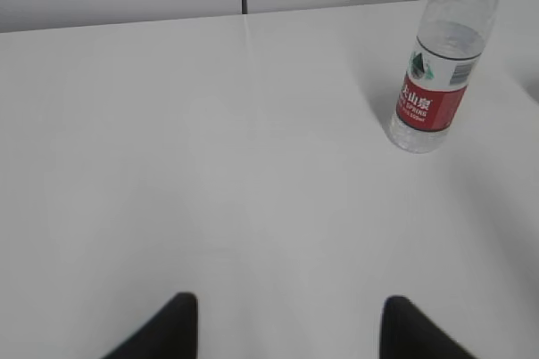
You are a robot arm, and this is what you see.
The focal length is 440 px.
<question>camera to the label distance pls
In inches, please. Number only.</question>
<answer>15.9</answer>
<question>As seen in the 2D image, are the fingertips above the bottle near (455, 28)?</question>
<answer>no</answer>
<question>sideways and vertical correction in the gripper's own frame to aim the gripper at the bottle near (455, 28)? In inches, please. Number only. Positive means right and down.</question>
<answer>(5.5, -2.9)</answer>
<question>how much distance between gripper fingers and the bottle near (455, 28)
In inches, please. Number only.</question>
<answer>13.5</answer>
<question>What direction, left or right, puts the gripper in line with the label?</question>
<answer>right</answer>
